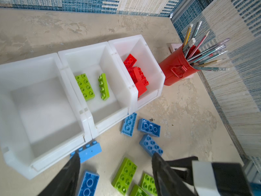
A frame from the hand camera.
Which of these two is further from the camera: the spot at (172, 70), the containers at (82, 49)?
the spot at (172, 70)
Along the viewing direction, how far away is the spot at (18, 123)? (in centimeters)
approximately 18.4 centimeters
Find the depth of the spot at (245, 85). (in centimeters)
approximately 50.5 centimeters
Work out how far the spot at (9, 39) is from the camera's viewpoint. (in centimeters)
approximately 22.6 centimeters
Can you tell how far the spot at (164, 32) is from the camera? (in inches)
approximately 21.2 inches
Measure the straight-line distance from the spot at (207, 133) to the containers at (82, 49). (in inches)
approximately 20.6 inches
